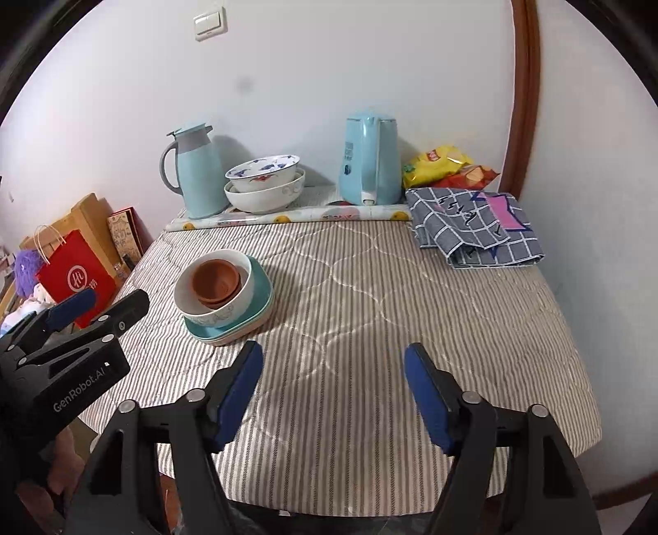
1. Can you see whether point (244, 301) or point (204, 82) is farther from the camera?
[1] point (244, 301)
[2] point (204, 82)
2
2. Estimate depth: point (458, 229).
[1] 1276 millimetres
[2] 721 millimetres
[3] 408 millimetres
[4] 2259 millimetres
3
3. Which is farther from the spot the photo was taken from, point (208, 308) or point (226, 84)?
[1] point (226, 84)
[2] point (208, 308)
1
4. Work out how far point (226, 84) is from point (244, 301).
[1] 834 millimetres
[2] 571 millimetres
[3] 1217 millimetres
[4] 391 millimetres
2
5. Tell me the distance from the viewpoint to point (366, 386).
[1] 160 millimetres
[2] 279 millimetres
2
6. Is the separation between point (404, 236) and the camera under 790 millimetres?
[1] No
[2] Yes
2
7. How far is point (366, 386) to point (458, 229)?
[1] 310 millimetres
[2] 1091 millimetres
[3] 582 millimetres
1
